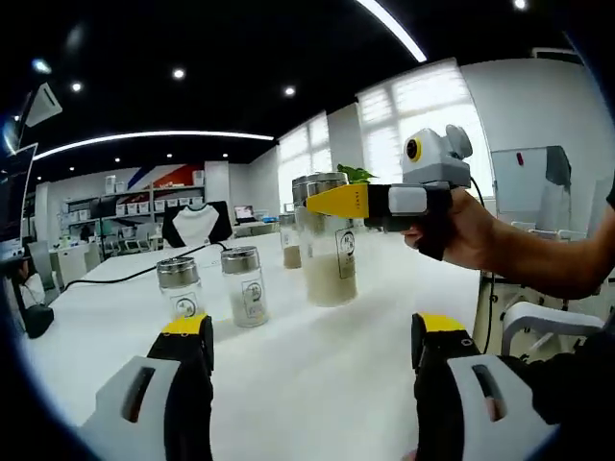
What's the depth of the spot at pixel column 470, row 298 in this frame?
7.5 in.
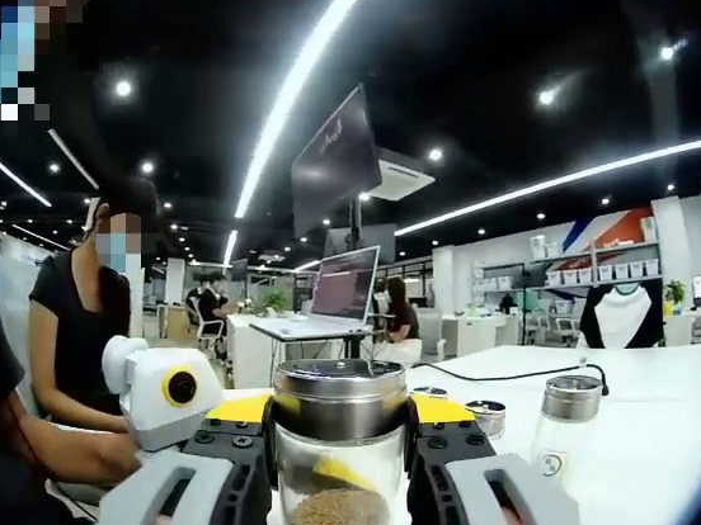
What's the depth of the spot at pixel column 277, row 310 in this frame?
118.4 in.
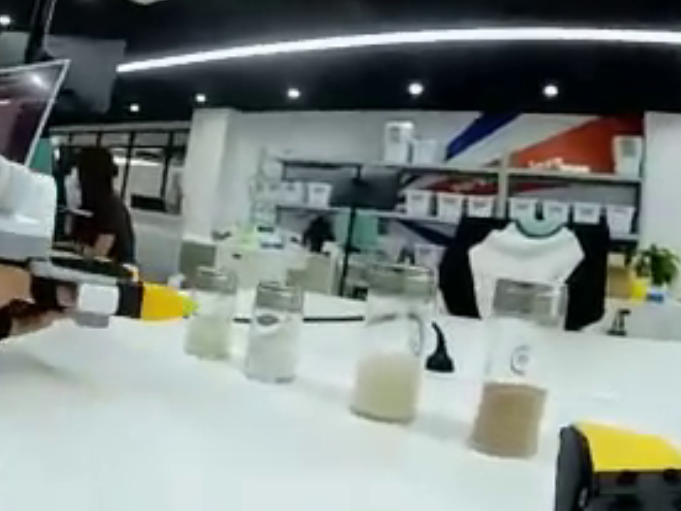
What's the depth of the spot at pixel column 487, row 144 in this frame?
208.6 in.
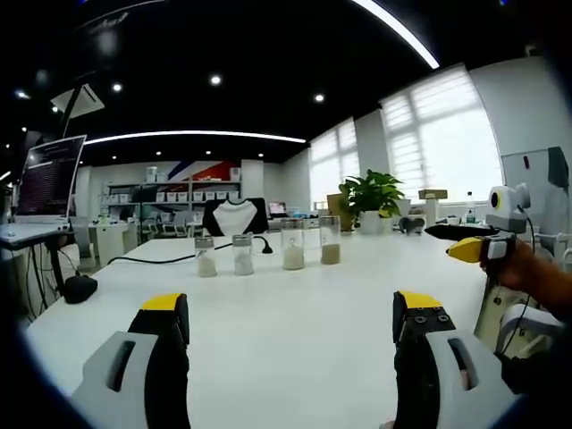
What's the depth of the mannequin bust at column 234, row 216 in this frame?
49.5 in.
